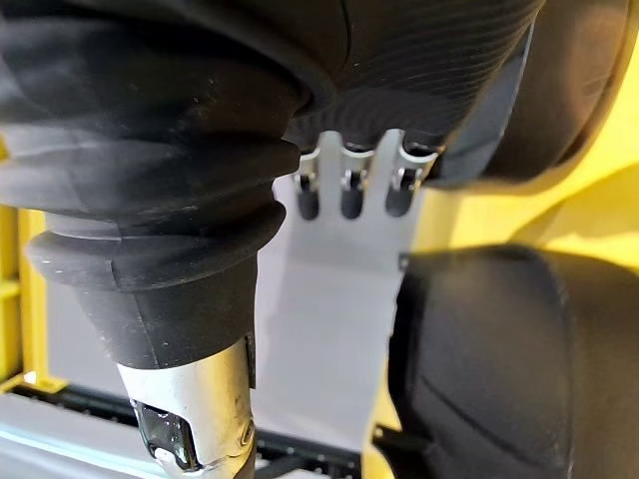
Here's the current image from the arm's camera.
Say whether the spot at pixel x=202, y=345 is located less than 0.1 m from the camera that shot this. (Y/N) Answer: Y
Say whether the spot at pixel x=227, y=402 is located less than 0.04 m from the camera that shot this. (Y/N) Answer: N
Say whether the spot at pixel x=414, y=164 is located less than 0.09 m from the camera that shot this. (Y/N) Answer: N
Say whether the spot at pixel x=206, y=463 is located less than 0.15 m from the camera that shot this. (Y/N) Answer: Y
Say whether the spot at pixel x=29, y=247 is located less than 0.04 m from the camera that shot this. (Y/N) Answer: N
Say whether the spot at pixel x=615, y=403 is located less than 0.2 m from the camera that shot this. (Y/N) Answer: Y
